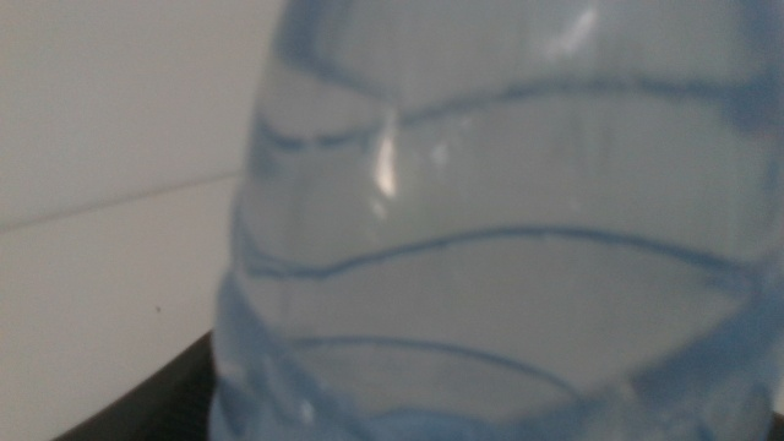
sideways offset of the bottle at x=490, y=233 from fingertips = Right 0.045 m
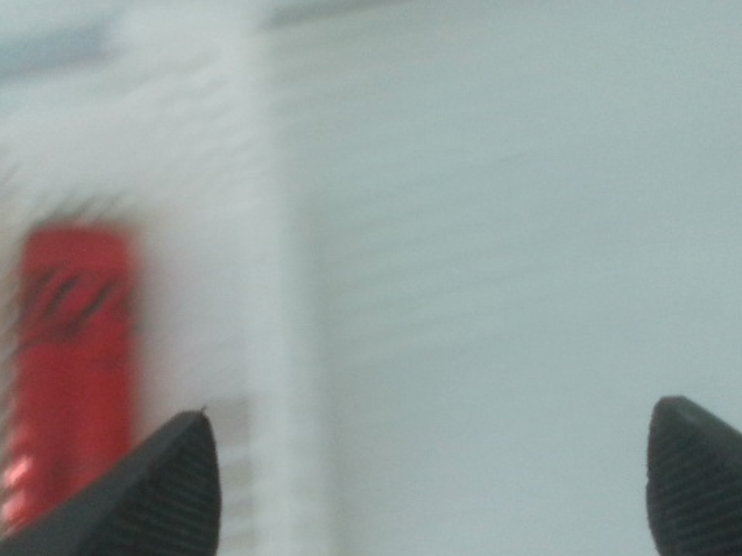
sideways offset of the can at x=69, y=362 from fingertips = Left 0.168 m
